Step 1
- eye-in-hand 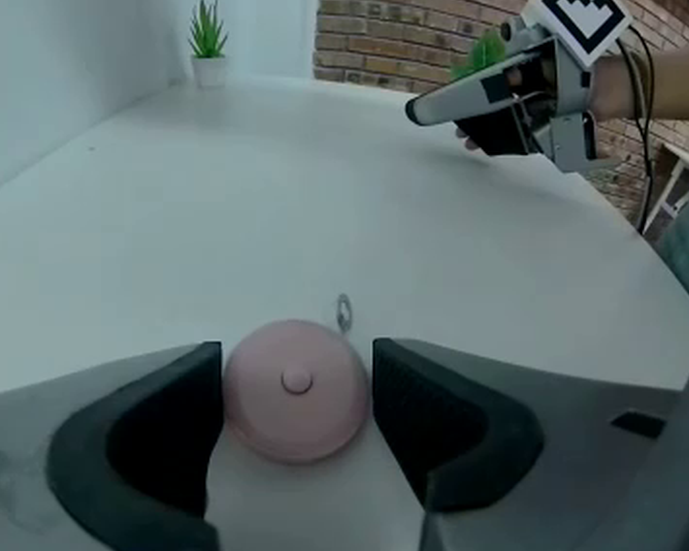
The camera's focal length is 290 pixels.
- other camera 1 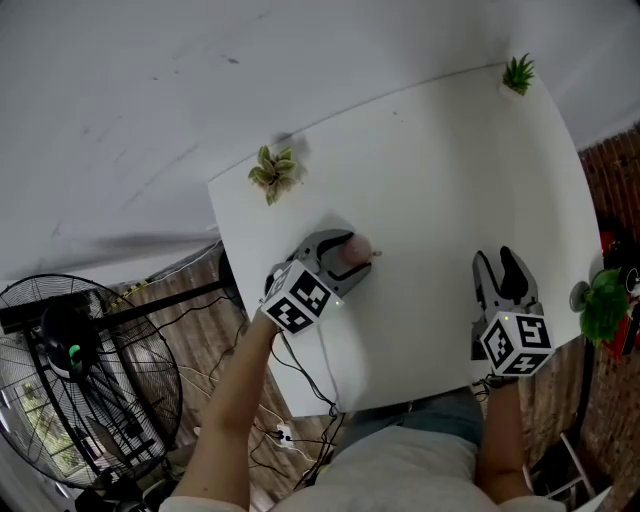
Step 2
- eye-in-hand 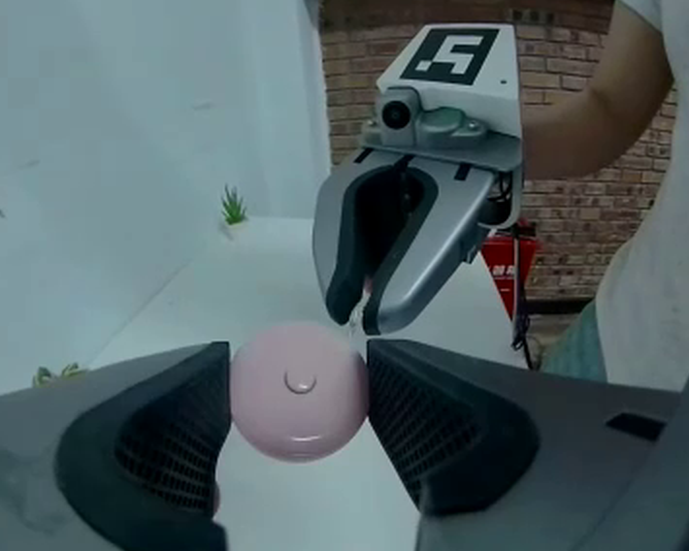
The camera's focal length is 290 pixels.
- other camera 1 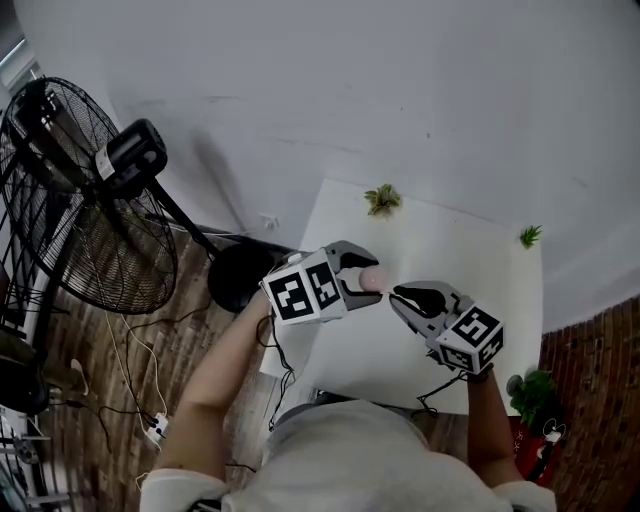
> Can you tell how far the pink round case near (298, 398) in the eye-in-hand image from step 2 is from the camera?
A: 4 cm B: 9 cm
B
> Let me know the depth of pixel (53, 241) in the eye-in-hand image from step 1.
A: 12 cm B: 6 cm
A
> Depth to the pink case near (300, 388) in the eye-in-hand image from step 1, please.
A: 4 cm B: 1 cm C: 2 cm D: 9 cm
D
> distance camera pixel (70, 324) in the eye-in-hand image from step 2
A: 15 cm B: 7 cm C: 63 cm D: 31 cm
D
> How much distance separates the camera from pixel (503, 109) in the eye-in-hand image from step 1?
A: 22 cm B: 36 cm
A
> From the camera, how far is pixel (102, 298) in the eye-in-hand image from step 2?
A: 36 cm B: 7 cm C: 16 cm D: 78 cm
A
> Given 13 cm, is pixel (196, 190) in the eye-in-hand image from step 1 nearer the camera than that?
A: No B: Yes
A
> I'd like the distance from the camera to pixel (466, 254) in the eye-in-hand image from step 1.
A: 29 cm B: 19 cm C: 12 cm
B
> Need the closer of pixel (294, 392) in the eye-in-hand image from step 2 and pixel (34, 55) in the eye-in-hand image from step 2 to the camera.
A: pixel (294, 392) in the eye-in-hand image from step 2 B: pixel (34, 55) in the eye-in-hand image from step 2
A
